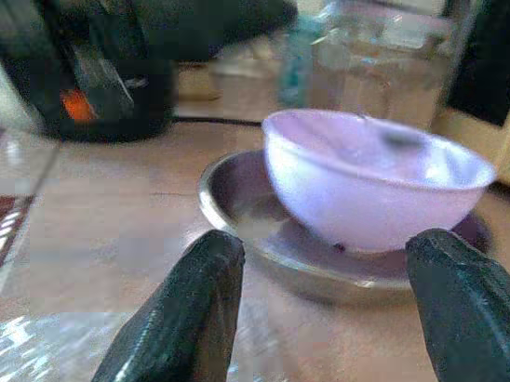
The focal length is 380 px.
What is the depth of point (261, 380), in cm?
15.1
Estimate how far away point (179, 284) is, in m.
0.069
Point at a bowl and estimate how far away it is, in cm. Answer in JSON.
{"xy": [367, 181], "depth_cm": 17.7}
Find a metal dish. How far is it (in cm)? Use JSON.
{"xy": [240, 204], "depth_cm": 24.8}
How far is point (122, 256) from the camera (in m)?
0.209
